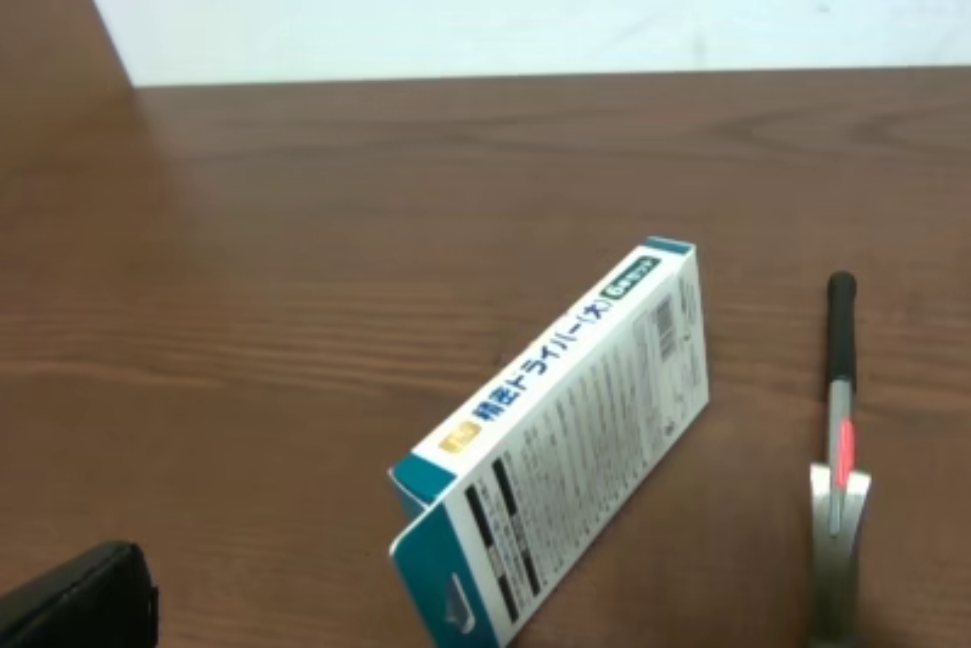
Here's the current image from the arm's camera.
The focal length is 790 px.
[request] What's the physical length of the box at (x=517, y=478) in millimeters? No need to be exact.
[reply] 146
